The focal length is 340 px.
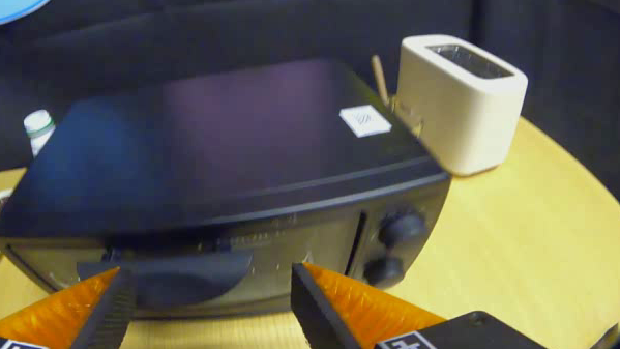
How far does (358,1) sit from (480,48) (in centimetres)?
51.4

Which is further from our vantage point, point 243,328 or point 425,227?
point 243,328

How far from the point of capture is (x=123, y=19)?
1.629 ft

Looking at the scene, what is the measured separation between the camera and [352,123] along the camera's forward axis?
261 mm

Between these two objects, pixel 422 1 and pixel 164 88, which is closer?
pixel 164 88

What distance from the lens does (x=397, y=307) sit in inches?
4.47

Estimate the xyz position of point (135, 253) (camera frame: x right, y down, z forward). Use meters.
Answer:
(-0.103, 0.059, 0.183)

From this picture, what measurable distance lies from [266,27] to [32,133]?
1.666 ft

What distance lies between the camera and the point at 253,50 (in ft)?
2.136

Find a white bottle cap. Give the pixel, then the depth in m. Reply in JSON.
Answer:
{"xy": [38, 126], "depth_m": 0.306}

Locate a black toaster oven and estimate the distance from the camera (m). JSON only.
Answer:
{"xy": [214, 163], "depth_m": 0.224}

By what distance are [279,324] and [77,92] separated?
2.003 feet

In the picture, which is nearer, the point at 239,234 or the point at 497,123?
the point at 239,234

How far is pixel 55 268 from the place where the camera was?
0.630 feet

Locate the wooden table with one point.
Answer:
(536,235)

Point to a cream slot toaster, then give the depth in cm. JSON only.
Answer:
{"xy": [461, 104], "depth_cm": 42.9}

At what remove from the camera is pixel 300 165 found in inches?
8.74

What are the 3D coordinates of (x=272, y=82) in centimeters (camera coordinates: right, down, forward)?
(-3.5, -10.5, 32.7)

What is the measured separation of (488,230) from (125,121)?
459mm

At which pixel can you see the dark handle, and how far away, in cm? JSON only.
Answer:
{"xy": [173, 266], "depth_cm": 17.8}

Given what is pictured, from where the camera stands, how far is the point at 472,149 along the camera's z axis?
46.5 cm

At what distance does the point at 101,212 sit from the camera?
18.2cm
